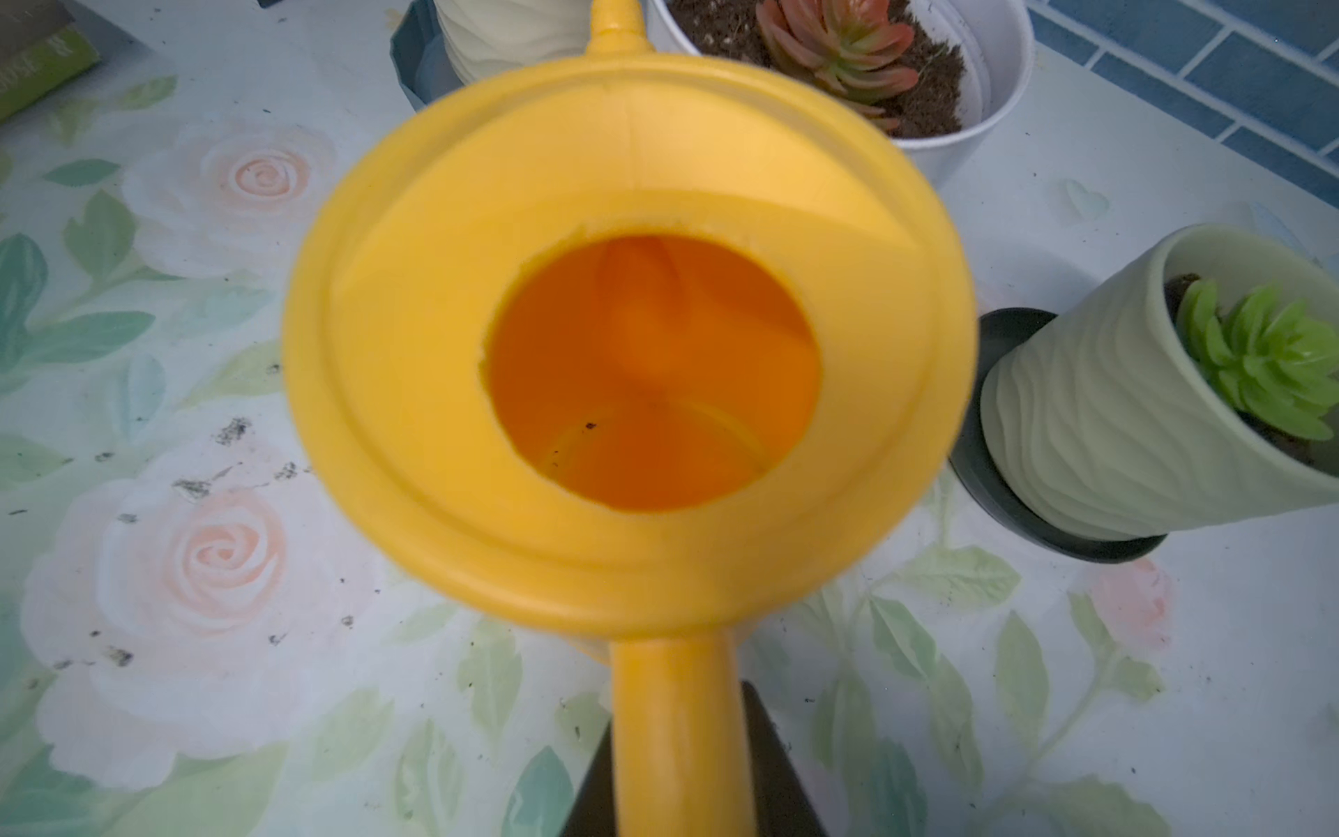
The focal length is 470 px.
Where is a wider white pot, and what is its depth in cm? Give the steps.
Position in the image: (1123, 448)
Opposite edges: (1143, 255), (1191, 528)
Apparent size = √((1191 − 1143)² + (528 − 255)²) = 277 px
Physical size ≈ 10.2 cm
Depth = focal length × physical size ÷ apparent size = 470 × 10.2 ÷ 277 = 17.3 cm
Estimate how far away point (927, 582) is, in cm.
21.5
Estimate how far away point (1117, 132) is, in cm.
36.9
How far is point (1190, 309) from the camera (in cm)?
17.6
